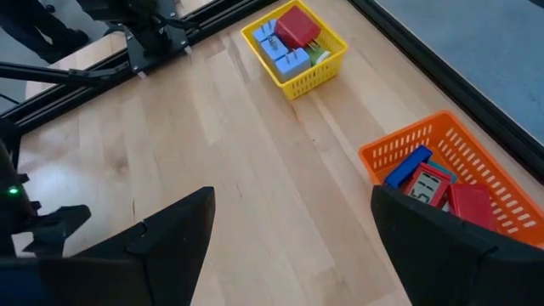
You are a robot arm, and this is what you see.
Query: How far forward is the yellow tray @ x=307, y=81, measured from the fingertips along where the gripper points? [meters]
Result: ~0.322m
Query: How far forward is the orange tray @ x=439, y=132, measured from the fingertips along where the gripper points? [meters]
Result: ~0.215m
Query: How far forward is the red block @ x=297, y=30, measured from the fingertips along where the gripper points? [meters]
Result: ~0.351m
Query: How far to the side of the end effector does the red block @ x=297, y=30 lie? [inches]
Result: 1.1in right
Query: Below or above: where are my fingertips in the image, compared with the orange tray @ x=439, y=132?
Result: Below
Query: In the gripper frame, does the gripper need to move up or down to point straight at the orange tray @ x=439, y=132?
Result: Down
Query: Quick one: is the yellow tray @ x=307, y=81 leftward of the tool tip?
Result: No
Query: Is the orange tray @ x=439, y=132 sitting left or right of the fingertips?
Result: Right
